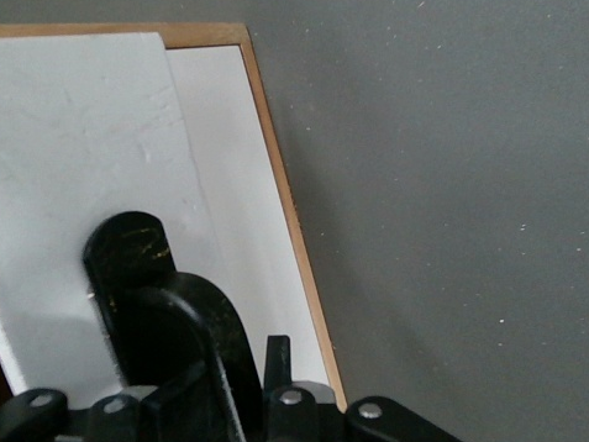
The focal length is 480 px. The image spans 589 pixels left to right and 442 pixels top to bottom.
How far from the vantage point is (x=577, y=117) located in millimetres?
209

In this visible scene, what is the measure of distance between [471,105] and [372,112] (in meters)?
0.049

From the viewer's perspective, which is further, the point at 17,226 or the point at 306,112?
the point at 306,112

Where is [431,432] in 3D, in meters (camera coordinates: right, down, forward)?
(0.030, 0.046, 0.105)

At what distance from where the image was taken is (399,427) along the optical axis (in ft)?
0.351

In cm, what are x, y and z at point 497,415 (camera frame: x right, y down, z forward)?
(11.4, 11.0, 27.5)

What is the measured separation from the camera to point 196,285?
0.484ft

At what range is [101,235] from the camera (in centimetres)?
15.4

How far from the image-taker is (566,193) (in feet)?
0.726

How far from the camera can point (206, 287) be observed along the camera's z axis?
14.8 cm

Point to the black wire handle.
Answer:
[158,290]

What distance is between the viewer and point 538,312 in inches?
9.65

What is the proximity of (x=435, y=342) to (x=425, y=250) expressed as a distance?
0.057m

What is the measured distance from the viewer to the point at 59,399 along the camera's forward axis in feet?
0.398

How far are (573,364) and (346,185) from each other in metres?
0.147

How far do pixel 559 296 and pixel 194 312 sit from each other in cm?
18.8

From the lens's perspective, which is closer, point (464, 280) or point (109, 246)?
point (109, 246)

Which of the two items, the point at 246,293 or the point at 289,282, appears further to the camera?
the point at 289,282
